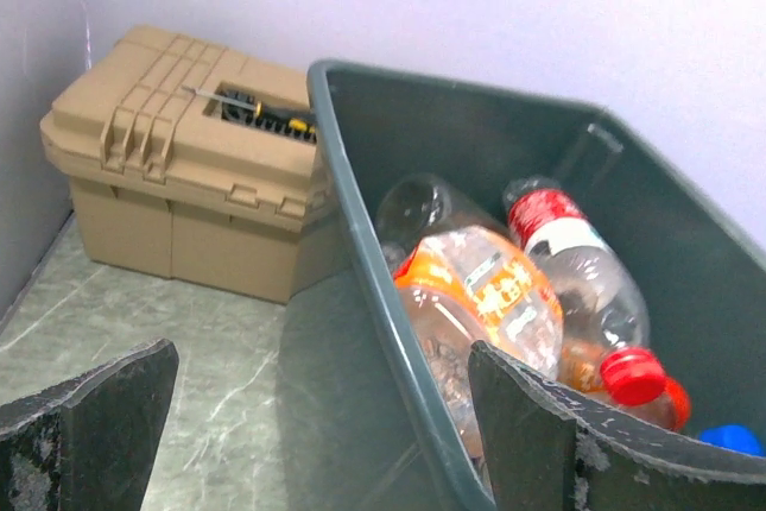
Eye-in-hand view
The bottle @ (555, 234) — depth?
[A] 6.9 inches [B] 14.5 inches
B
Side offset from my fingertips to the bin @ (407, 124)?
[A] left by 2.1 inches [B] right by 2.1 inches
B
Align with the bottle @ (555, 234): left or right?
[A] left [B] right
B
how far is the bin @ (407, 124) in front of gripper along the direction its pointing
[A] 22.0 inches [B] 10.3 inches [C] 47.0 inches
B
